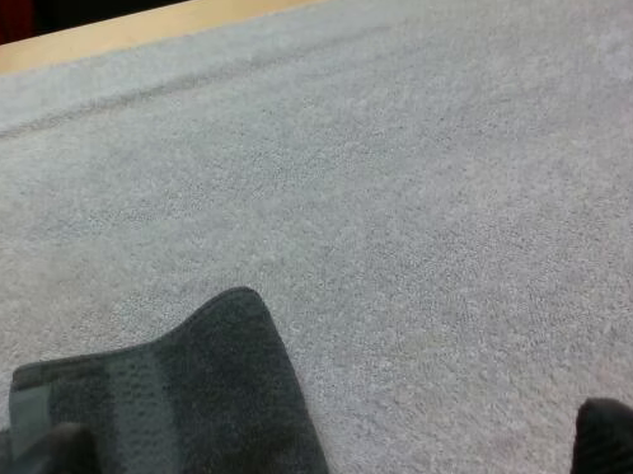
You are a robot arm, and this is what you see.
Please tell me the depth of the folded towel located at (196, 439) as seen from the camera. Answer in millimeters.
around 298 mm
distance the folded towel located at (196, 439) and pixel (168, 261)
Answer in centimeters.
around 10.2 cm
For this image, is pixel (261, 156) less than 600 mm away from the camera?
yep
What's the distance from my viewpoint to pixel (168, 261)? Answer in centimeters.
around 37.1 cm
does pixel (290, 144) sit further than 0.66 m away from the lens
nope
